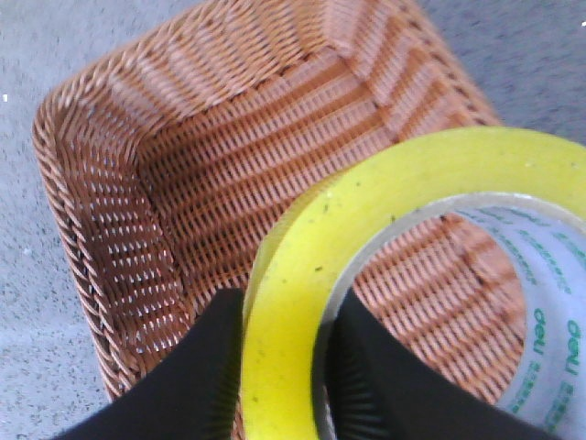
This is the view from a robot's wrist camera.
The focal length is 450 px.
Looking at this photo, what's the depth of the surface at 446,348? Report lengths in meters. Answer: The surface at 446,348 lies at roughly 0.264m from the camera.
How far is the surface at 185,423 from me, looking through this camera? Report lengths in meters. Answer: The distance from the camera to the surface at 185,423 comes out to 0.062m.
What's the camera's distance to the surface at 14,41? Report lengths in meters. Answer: The surface at 14,41 lies at roughly 0.377m from the camera.
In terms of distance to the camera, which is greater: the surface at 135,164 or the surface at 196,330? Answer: Of the surface at 135,164 and the surface at 196,330, the camera is farther from the surface at 135,164.
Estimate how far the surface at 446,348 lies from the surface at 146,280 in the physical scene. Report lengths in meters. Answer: As the crow flies, the surface at 146,280 to the surface at 446,348 is 0.185m.
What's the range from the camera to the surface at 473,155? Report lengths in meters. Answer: The estimated depth of the surface at 473,155 from the camera is 0.094m.
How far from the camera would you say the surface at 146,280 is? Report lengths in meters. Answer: The surface at 146,280 is at a depth of 0.280m.
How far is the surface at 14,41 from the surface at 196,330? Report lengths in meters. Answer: The straight-line distance between the surface at 14,41 and the surface at 196,330 is 0.392m.
